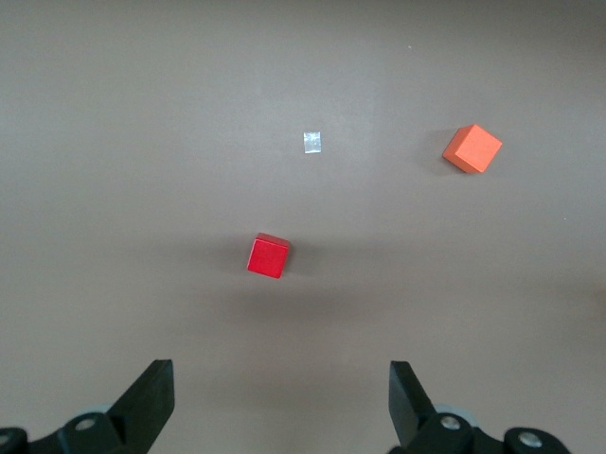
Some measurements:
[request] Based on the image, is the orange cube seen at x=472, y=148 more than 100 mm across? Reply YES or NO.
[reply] NO
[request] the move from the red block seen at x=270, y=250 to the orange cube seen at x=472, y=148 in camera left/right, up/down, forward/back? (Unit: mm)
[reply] 279 mm right / 140 mm up / 10 mm back
